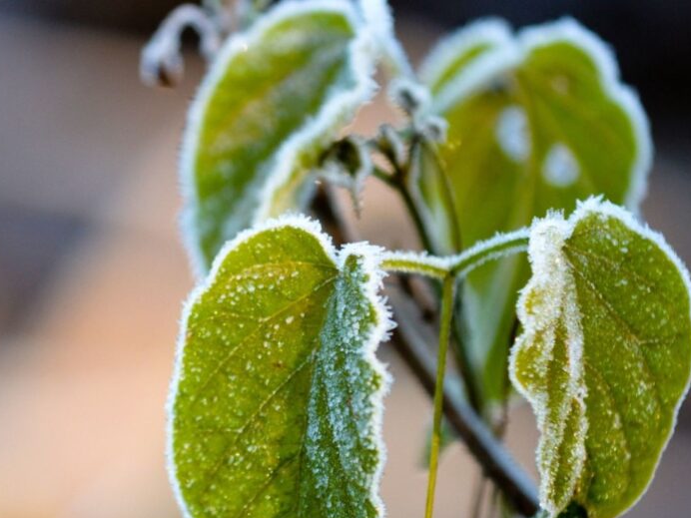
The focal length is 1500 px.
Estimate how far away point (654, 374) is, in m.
0.163
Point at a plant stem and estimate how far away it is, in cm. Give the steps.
Location: (463, 414)
Edges: (388, 299), (532, 515)
Apparent span = √((532 - 388)² + (515 - 299)²) = 260 px
Physical span ≈ 3.3 cm
Depth = focal length · physical span / apparent span = 1500 · 3.3 / 260 = 19.0 cm
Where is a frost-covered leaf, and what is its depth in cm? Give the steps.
Location: (524, 156)
Edges: (481, 393), (556, 23)
Apparent span = √((556 - 481)² + (393 - 23)²) = 378 px
Physical span ≈ 5.5 cm
Depth = focal length · physical span / apparent span = 1500 · 5.5 / 378 = 21.8 cm
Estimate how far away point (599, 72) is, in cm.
21.1
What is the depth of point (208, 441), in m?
0.161
